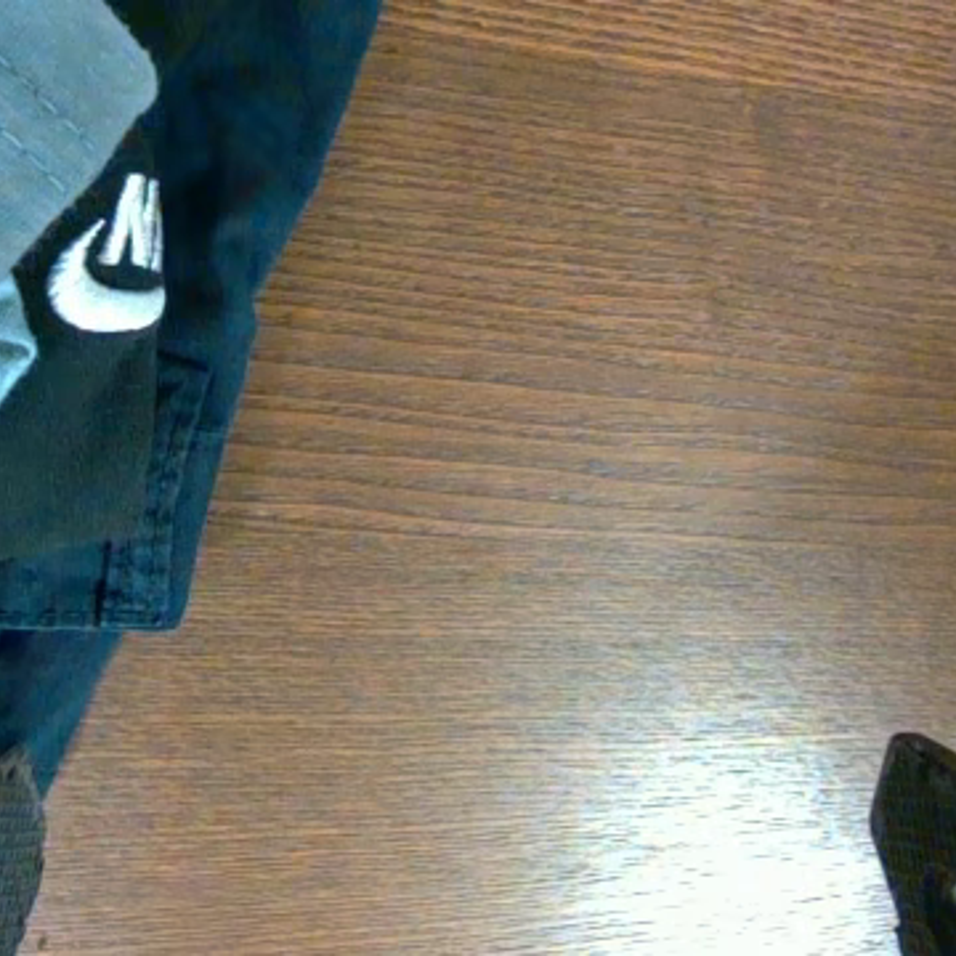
side offset the white logo - left 5 cm
fingertips to the white logo along approach axis - 6 cm
